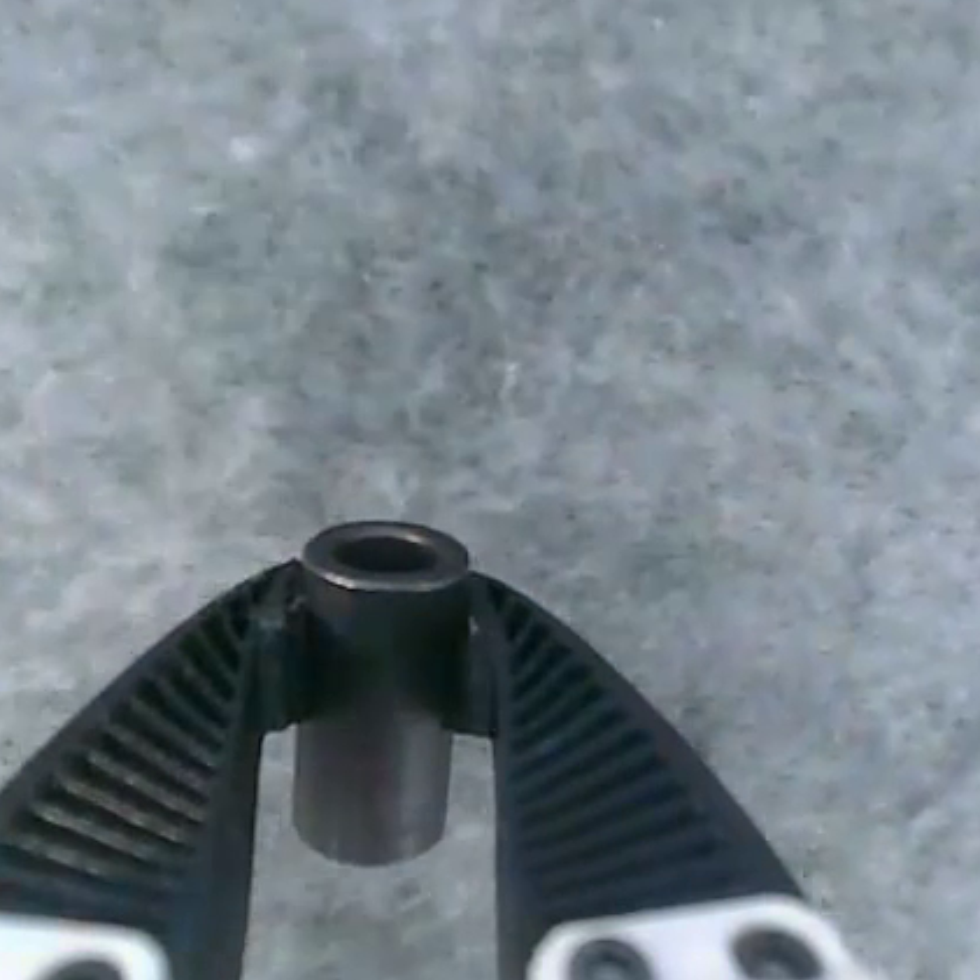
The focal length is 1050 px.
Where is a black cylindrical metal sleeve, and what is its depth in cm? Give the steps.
Location: (380, 583)
Edge pixels: (376, 865), (386, 523)
Apparent size = sqrt((386 - 376)^2 + (865 - 523)^2) = 342 px
Real size: about 4.0 cm
Depth = focal length * real size / apparent size = 1050 * 4.0 / 342 = 12.3 cm
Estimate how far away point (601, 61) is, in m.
0.133
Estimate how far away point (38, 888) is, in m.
0.080
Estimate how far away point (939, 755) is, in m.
0.144
